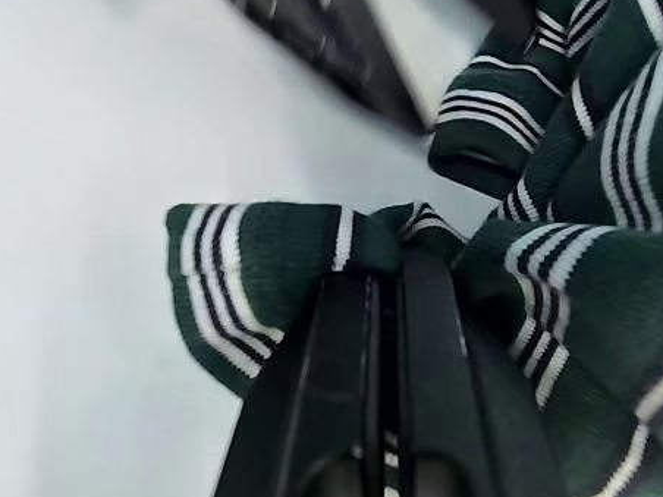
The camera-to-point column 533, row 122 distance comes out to 0.111 m.
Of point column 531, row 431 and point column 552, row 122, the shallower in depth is point column 531, row 431.
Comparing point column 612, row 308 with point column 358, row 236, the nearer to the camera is point column 612, row 308.
